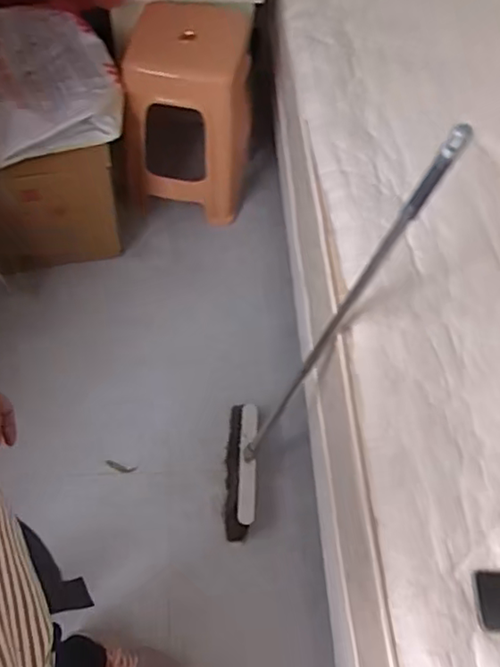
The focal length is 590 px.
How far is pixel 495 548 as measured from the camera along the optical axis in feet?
2.923

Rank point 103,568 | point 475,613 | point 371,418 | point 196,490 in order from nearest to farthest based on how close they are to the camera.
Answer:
point 475,613 < point 371,418 < point 103,568 < point 196,490

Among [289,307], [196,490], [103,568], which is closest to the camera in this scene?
[103,568]

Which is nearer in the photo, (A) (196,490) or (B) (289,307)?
(A) (196,490)

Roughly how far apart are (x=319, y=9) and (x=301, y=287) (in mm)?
730

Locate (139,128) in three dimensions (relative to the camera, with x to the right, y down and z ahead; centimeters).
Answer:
(-30.1, -55.7, 158.8)

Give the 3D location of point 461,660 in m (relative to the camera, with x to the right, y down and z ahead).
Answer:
(0.277, 0.432, 0.814)

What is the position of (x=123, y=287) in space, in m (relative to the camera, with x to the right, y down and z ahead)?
(-0.364, -0.134, 1.677)

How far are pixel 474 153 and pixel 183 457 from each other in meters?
0.930

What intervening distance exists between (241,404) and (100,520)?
443 millimetres

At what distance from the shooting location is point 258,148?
1.736 metres

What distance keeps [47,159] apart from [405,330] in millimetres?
927

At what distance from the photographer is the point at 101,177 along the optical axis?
148.7 centimetres

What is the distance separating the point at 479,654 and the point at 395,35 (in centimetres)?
127.5

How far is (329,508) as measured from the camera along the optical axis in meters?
1.111

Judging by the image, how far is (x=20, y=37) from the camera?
1.542 meters

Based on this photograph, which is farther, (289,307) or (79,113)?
(289,307)

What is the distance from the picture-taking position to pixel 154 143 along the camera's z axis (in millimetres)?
1621

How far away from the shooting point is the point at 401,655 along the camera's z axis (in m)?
0.825

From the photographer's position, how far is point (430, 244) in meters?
1.201

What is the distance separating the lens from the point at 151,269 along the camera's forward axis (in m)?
1.750

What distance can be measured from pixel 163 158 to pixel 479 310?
0.975 m

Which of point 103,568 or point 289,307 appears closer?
point 103,568
